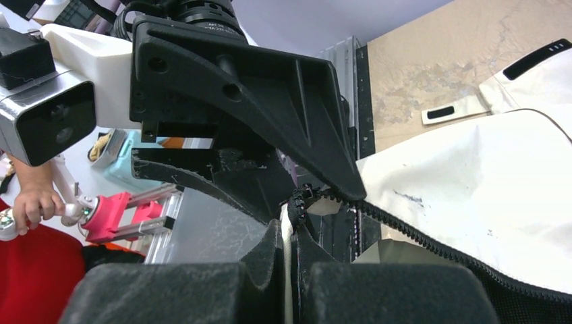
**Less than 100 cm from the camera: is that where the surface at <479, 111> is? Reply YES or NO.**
YES

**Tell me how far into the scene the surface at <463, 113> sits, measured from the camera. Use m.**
0.444 m

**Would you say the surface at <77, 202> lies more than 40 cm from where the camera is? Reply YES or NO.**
YES

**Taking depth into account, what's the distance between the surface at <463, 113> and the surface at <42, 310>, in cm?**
103.7 cm

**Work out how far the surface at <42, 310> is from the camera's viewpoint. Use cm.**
73.3 cm

